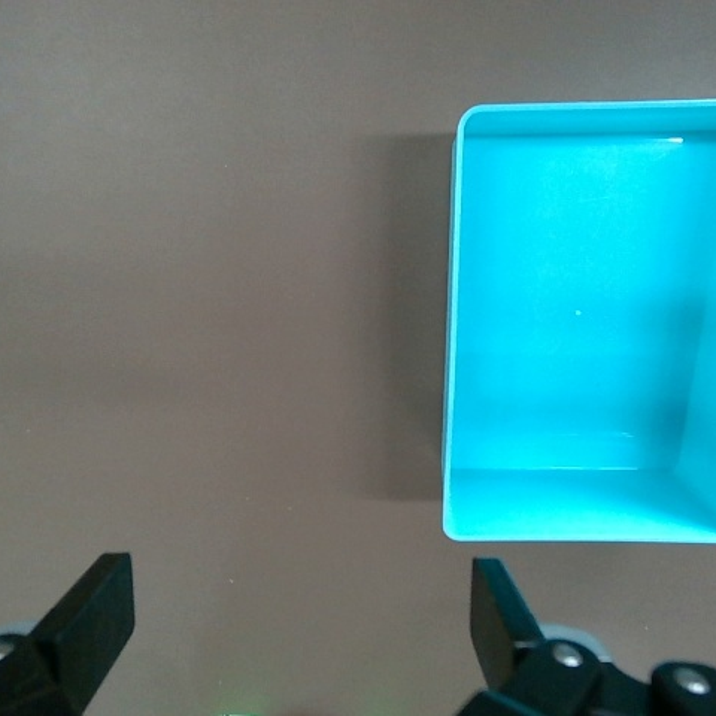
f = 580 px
By how much, and which way, is the turquoise bin at <634, 237> off to the side of the gripper? Maybe 25.3 cm right.
What's the remaining forward stroke to the turquoise bin at <634, 237>? Around 32.4 cm to go.
vertical offset of the turquoise bin at <634, 237> from the tool axis in the end effector's frame? I'd say 12.4 cm up.
